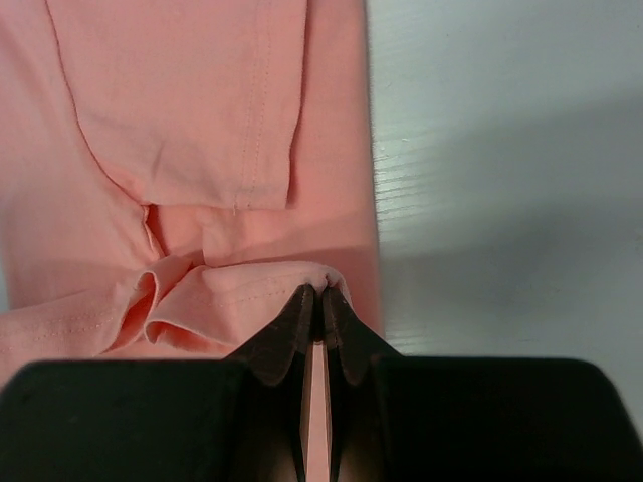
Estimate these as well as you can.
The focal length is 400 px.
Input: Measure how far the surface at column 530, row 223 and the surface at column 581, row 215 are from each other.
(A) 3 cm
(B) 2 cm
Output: B
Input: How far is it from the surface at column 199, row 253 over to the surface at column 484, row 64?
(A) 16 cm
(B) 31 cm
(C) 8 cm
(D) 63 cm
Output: A
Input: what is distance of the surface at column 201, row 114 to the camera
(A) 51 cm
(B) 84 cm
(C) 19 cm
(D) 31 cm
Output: C
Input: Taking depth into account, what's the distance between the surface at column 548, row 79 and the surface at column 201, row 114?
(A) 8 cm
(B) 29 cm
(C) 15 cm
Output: C
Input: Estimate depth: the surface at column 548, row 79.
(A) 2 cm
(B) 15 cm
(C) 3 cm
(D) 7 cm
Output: B
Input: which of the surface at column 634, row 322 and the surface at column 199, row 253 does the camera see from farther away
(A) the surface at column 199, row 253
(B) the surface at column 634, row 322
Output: A
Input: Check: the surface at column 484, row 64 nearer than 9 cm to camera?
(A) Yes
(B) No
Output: B
